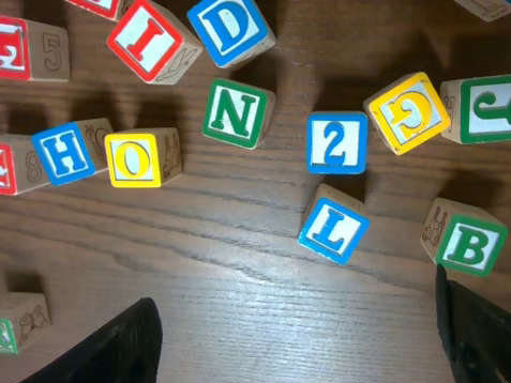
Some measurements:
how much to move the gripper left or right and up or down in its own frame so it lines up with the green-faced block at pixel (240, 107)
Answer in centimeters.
You'd move 2.4 cm left and 3.7 cm up.
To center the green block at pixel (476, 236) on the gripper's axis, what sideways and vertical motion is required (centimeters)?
The gripper should go 9.7 cm right and 2.5 cm down.
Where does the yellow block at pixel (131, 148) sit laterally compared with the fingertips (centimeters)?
That's 8.5 cm left.
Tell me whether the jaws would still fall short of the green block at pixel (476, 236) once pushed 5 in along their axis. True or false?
False.
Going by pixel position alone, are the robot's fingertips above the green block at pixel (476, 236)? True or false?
False.
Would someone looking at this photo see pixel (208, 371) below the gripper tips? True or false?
True.
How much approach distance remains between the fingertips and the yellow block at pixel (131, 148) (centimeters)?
Around 10.6 cm to go.
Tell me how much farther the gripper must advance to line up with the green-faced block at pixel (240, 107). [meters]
0.104 m or so.
